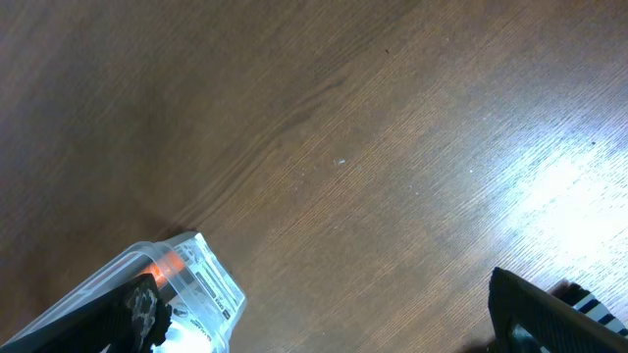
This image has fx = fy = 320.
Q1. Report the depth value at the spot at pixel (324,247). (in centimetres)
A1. It's roughly 35.8 centimetres from the lens.

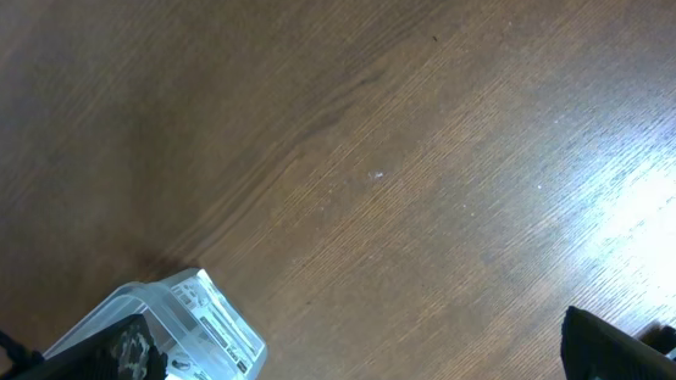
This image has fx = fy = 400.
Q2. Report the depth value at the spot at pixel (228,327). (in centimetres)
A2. It's roughly 33.3 centimetres from the lens.

